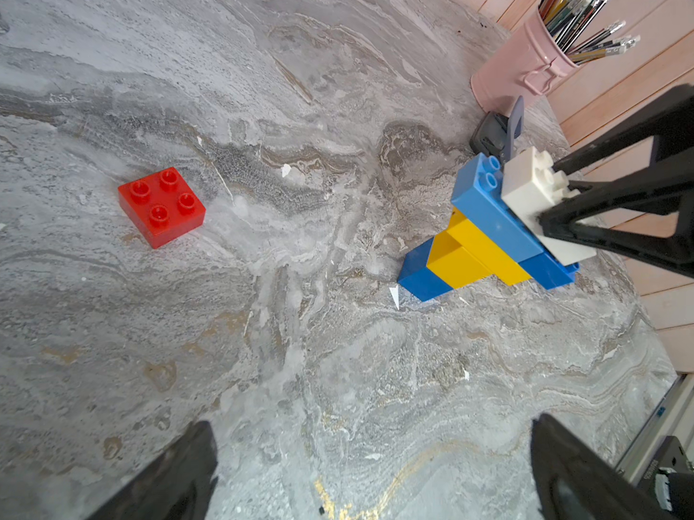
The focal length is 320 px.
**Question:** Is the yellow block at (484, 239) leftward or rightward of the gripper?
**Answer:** Right

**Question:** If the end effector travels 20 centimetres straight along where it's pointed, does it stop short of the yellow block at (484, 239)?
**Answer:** No

